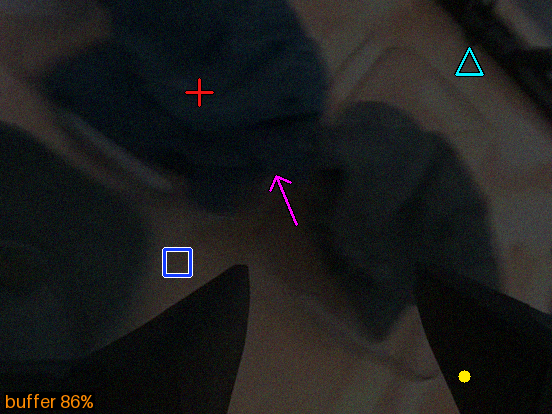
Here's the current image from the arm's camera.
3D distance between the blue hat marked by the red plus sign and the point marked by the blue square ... 15 cm
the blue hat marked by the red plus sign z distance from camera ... 24 cm
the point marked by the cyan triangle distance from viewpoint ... 55 cm
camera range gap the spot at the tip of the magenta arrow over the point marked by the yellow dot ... 18 cm
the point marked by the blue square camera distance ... 31 cm
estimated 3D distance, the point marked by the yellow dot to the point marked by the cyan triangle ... 60 cm
